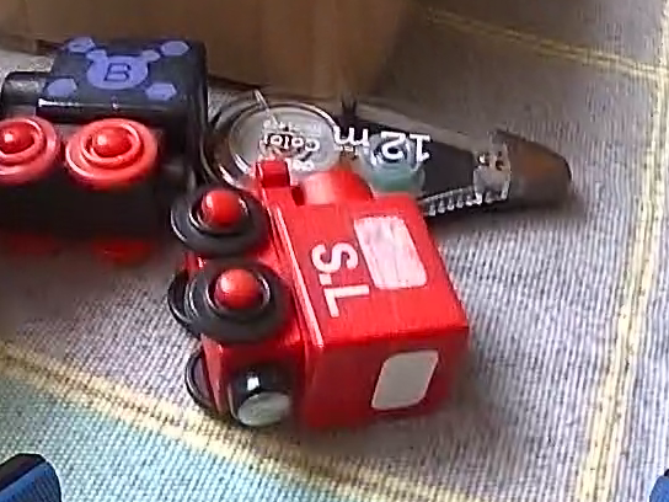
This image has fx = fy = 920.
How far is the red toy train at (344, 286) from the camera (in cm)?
17.1
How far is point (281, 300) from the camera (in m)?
0.17
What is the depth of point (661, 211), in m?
0.23
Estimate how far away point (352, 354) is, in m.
0.16
